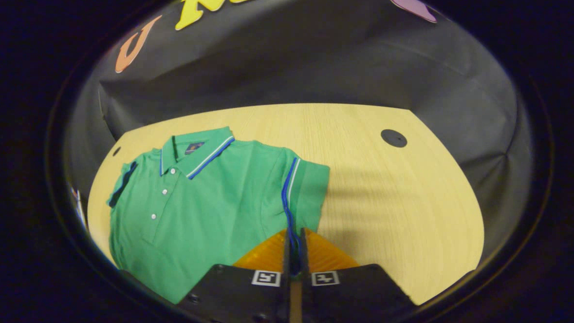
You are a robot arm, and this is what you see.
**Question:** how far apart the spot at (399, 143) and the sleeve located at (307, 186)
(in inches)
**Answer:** Best guess: 7.4in.

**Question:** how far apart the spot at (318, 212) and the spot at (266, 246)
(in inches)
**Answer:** Best guess: 2.8in.

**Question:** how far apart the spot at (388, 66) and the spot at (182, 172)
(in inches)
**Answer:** Best guess: 18.4in.

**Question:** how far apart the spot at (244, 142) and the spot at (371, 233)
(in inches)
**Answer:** Best guess: 9.0in.

